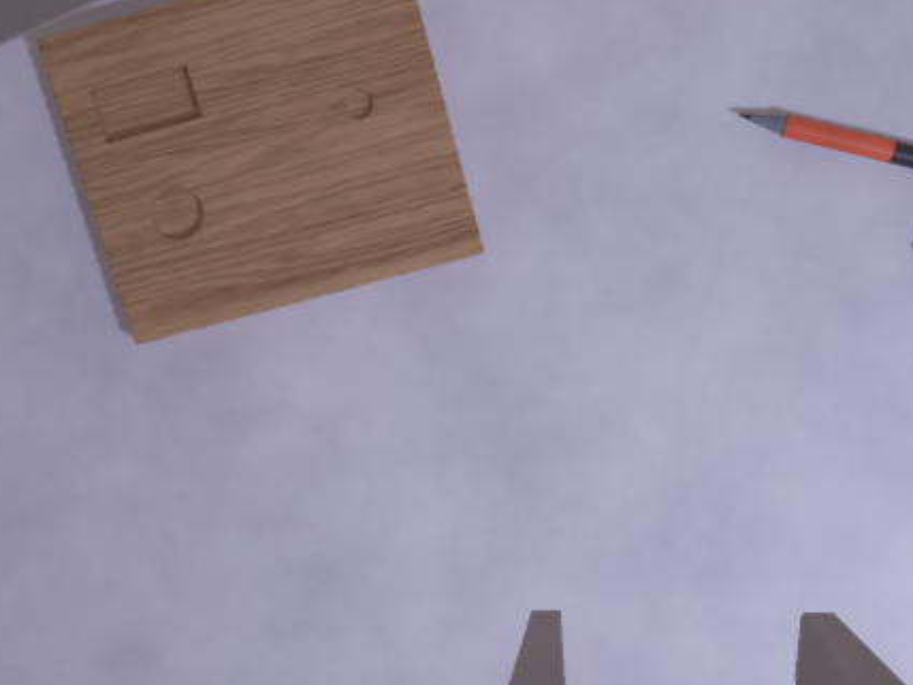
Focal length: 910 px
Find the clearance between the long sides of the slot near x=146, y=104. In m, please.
0.021
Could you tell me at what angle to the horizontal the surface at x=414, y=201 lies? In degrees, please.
0
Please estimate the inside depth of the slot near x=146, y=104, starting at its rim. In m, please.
0.005
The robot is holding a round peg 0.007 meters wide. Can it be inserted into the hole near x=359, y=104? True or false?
True
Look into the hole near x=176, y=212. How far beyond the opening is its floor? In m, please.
0.004
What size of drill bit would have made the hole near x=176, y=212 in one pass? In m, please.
0.022
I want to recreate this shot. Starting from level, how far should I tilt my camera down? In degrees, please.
85
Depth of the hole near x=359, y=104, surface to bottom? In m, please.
0.003
